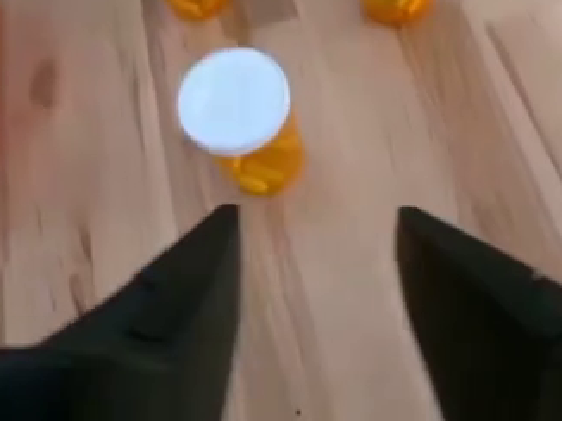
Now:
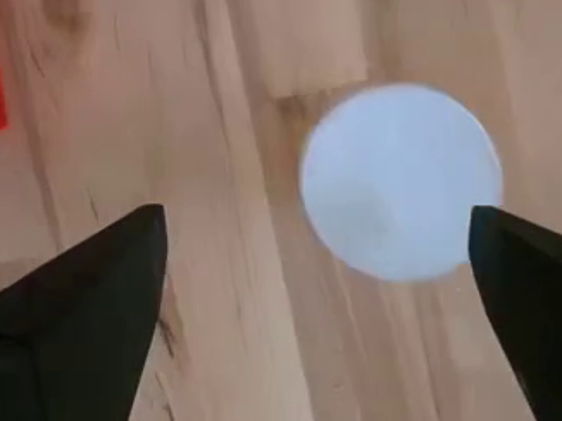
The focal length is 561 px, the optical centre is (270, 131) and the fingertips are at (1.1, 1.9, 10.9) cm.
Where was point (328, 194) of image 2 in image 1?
[198, 114]
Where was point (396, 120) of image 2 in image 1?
[233, 69]
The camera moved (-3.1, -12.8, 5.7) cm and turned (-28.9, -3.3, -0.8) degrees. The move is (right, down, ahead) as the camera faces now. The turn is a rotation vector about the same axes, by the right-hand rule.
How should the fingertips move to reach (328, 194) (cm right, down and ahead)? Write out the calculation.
In image 1: (198, 114)
Lens distortion: small
With the camera's turn undone = (198, 114) rotated by (28.9, 3.3, 0.8) degrees = (225, -201)
Parallax in y = -201 - 194 = -395 px
Pixels from centre = -201 - 131 = -332 px
Depth = (focal length * move down - pixels from centre * move ahead) / parallax = (561 * (-12.8) - (-332) * 5.7) / (-395) = (-7180.8 - (-1892.4)) / (-395) = -5288.4 / (-395) = 13.4 cm
Right of the camera = (x - centre x) * depth / focal length = (328 - 270) * 13.4 / 561 = 1.4 cm
Down from the camera = (y - centre y) * depth / focal length = (194 - 131) * 13.4 / 561 = 1.5 cm
From the fingertips = (right, down, depth) - fingertips = (1.4, 1.5, 13.4) - (1.1, 1.9, 10.9) = (0.3, -0.4, 2.5) cm
Between the fingers? no
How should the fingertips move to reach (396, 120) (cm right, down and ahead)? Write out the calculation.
In image 1: (233, 69)
Lens distortion: small
With the camera's turn undone = (233, 69) rotated by (28.9, 3.3, 0.8) degrees = (265, -265)
Parallax in y = -265 - 120 = -385 px
Pixels from centre = -265 - 131 = -396 px
Depth = (focal length * move down - pixels from centre * move ahead) / parallax = (561 * (-12.8) - (-396) * 5.7) / (-385) = (-7180.8 - (-2257.2)) / (-385) = -4923.6 / (-385) = 12.8 cm
Right of the camera = (x - centre x) * depth / focal length = (396 - 270) * 12.8 / 561 = 2.9 cm
Down from the camera = (y - centre y) * depth / focal length = (120 - 131) * 12.8 / 561 = -0.3 cm
From the fingertips = (right, down, depth) - fingertips = (2.9, -0.3, 12.8) - (1.1, 1.9, 10.9) = (1.8, -2.2, 1.9) cm
Between the fingers? no
